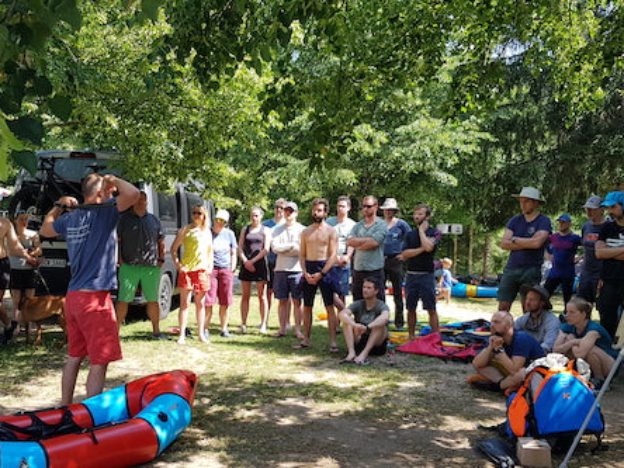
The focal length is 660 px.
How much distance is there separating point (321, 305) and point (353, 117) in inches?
311

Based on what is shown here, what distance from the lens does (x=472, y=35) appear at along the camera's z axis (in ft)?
26.7

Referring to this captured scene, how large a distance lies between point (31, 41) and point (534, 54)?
856cm

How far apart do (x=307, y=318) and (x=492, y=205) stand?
1535cm

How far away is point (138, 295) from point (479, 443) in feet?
17.7

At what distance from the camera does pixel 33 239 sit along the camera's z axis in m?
8.92

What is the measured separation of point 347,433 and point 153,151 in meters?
4.45

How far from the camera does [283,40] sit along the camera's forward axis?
4.19 metres

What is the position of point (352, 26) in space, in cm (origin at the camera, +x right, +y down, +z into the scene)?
(47, -248, 795)

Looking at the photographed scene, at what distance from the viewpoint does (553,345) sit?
6.56m

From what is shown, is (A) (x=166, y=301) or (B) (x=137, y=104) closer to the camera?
(B) (x=137, y=104)

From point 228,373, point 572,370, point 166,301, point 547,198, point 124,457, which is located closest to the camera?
point 124,457

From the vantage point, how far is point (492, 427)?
539 cm

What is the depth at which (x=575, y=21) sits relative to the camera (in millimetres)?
9663

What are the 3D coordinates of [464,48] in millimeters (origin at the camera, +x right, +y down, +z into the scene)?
(1967, -2401, 8710)

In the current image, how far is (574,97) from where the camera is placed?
33.3 ft

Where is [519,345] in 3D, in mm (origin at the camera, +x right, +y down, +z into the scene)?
(1934, 1040, 6278)

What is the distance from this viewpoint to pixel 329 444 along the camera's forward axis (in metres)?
4.98

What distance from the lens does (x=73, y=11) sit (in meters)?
2.09

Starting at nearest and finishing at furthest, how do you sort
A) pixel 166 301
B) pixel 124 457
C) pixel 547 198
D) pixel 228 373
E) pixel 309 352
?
pixel 124 457, pixel 228 373, pixel 309 352, pixel 166 301, pixel 547 198

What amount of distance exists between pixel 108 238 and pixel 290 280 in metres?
4.18

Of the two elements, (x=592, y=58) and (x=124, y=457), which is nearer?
(x=124, y=457)
